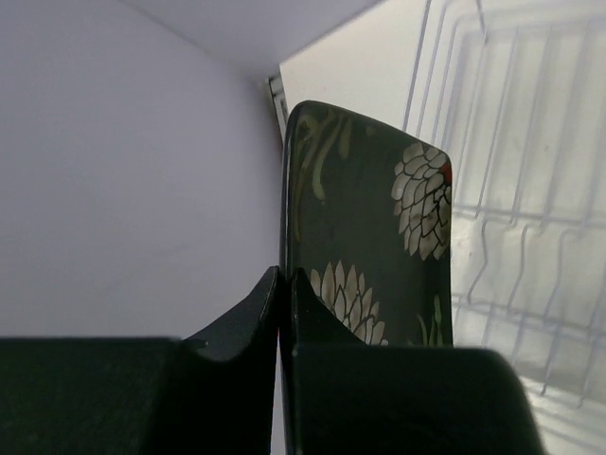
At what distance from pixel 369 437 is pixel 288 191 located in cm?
12.7

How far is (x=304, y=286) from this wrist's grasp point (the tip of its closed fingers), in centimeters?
3.0

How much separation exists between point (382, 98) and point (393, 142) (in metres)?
0.31

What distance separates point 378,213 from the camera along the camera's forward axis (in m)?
0.20

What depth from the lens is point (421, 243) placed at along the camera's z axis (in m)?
0.23

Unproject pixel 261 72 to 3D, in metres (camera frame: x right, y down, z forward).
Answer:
(-0.065, -0.258, 0.605)

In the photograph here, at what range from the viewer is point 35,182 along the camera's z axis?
0.31 m

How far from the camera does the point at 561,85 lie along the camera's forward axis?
1.235ft

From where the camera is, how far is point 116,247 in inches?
13.74

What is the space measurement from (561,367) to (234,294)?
0.36 m

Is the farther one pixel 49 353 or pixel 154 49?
pixel 154 49

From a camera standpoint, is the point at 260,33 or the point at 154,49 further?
the point at 260,33

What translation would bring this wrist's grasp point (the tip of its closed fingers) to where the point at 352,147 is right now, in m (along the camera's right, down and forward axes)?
(0.031, -0.058, 0.033)

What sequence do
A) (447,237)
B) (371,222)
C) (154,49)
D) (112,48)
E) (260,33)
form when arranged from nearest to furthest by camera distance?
1. (371,222)
2. (447,237)
3. (112,48)
4. (154,49)
5. (260,33)

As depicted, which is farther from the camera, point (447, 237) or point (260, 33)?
point (260, 33)

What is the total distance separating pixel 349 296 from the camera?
0.19 m

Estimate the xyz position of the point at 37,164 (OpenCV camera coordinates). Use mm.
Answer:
(-225, -56, 312)

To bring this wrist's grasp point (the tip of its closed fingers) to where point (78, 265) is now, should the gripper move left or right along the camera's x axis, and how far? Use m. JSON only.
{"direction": "left", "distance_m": 0.186}

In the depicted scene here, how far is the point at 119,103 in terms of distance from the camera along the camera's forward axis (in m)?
0.40

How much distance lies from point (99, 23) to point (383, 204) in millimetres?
397

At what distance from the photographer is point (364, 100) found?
0.50 m

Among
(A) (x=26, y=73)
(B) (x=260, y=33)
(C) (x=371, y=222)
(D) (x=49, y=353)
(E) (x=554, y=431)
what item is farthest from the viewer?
(B) (x=260, y=33)

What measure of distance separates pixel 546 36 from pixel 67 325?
21.10 inches

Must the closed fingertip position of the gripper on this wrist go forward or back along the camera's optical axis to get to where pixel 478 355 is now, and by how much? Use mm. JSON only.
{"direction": "back", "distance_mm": 116}

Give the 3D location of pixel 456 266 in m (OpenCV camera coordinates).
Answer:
(0.178, 0.042, 0.423)

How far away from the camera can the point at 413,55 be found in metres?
0.47

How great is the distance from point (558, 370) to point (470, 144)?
25.2cm
